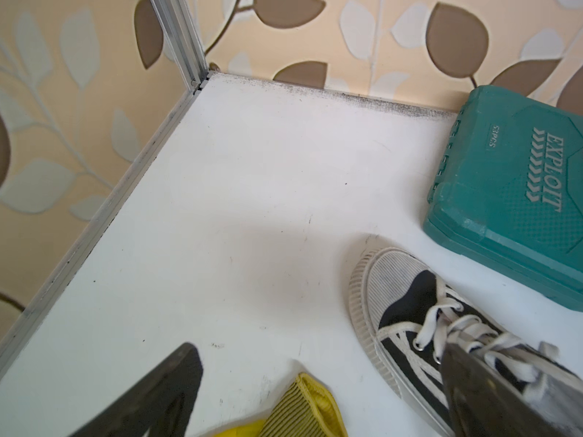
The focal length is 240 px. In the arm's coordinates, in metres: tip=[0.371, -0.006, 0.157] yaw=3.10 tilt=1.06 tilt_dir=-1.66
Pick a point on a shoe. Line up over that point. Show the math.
Shoe: at (410, 314)
Going straight down, the gripper lands at: (307, 374)
Offset right in the image ≈ 0.084 m
Offset up in the image ≈ 0.040 m
Image right, in the arm's axes = (cos(yaw), sin(yaw)) = (cos(3.10), sin(3.10)) = (-0.999, 0.042)
Image up, in the arm's axes = (-sin(yaw), cos(yaw)) = (-0.042, -0.999)
Move = offset right × image right + offset up × image up = 0.084 × (-0.999, 0.042) + 0.040 × (-0.042, -0.999) = (-0.086, -0.036) m
Target = tip + move = (0.371, -0.006) + (-0.086, -0.036) = (0.285, -0.042) m
Length of the move = √((-0.086)² + (-0.036)²) = 0.093 m
Lined up before the move (within 0.02 m)? 0.093 ≥ 0.02, so no
